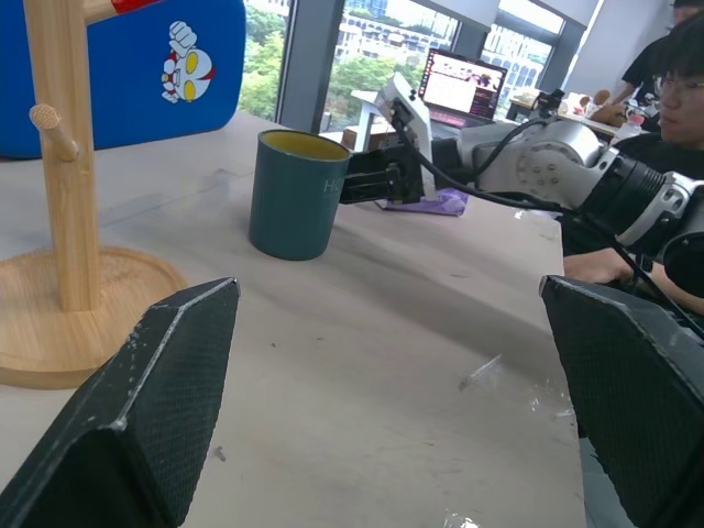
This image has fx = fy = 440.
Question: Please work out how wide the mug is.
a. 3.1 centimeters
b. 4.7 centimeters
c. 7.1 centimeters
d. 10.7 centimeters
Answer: c

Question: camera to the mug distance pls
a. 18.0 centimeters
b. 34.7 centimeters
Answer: b

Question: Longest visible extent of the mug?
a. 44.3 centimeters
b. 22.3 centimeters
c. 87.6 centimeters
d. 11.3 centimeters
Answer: d

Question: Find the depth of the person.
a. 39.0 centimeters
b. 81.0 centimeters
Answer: b

